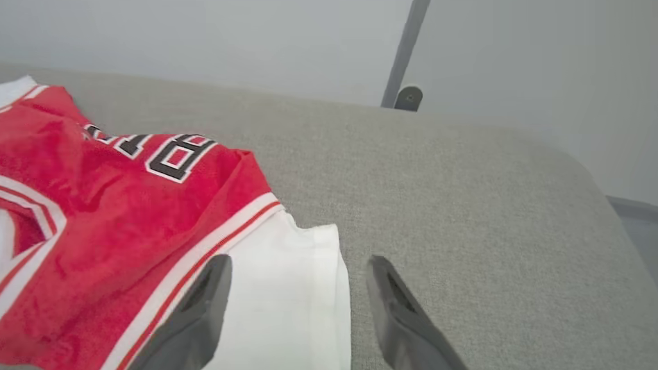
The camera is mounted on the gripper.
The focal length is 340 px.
The spot at pixel (525, 188) appears at a camera distance of 34 cm.
The spot at pixel (588, 150) sits 72 cm from the camera.
The spot at pixel (473, 256) sits 27 cm from the camera.
The spot at pixel (13, 154) appears at a camera distance of 21 cm.
